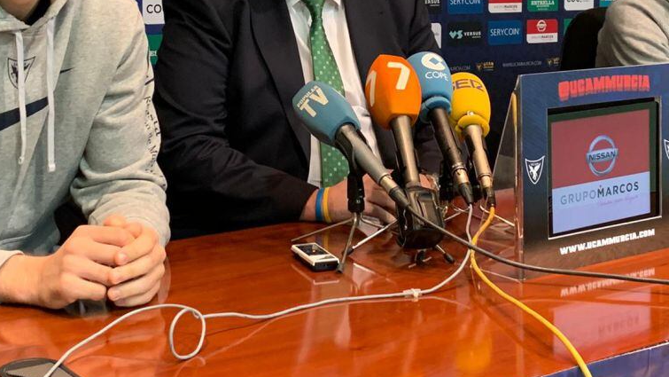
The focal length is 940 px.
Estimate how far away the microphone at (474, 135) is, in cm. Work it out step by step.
Opposite edges: (474, 74), (480, 198)
True size across the line of sight: about 19.1 cm
Size in the image = sqrt((480 - 474)^2 + (198 - 74)^2) = 124 px
Distance from the camera = focal length * true size / size in the image = 940 * 19.1 / 124 = 144.8 cm
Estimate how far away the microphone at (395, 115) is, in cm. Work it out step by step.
Opposite edges: (404, 58), (404, 187)
True size across the line of sight: about 18.8 cm
Size in the image = 187 - 58 = 129 px
Distance from the camera = focal length * true size / size in the image = 940 * 18.8 / 129 = 137.0 cm
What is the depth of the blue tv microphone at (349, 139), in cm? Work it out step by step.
Opposite edges: (307, 82), (406, 209)
True size across the line of sight: about 23.9 cm
Size in the image = sqrt((406 - 307)^2 + (209 - 82)^2) = 161 px
Distance from the camera = focal length * true size / size in the image = 940 * 23.9 / 161 = 139.5 cm
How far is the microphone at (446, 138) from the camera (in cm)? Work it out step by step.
Opposite edges: (427, 52), (466, 203)
True size across the line of sight: about 23.9 cm
Size in the image = sqrt((466 - 427)^2 + (203 - 52)^2) = 156 px
Distance from the camera = focal length * true size / size in the image = 940 * 23.9 / 156 = 144.0 cm
